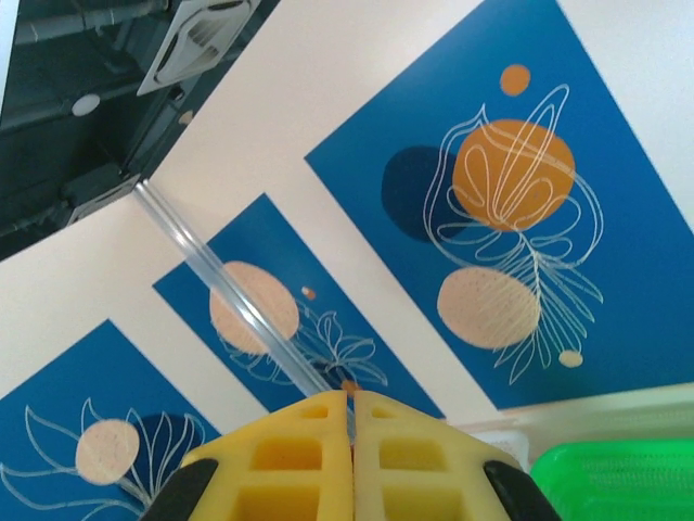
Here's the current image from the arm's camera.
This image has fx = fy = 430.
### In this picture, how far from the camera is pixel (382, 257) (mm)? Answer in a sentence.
The depth of pixel (382, 257) is 764 millimetres.

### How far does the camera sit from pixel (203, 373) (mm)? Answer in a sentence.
In camera coordinates, pixel (203, 373) has a depth of 897 millimetres.

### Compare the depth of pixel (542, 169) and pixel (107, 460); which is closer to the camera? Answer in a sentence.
Of pixel (542, 169) and pixel (107, 460), the lower depth value goes to pixel (542, 169).

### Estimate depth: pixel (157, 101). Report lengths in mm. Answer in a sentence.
The distance from the camera to pixel (157, 101) comes out to 4044 millimetres.

